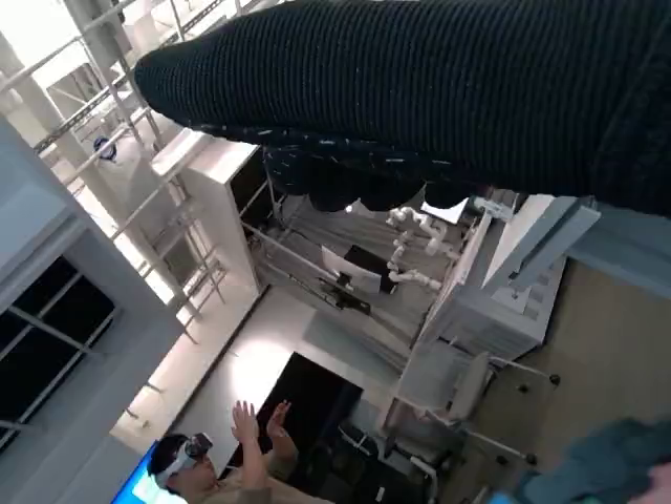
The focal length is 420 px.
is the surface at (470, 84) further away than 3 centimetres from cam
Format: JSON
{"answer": true}
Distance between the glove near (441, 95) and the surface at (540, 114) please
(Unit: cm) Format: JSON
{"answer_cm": 1.4}
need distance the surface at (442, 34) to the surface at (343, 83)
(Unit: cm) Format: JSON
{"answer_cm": 1.7}
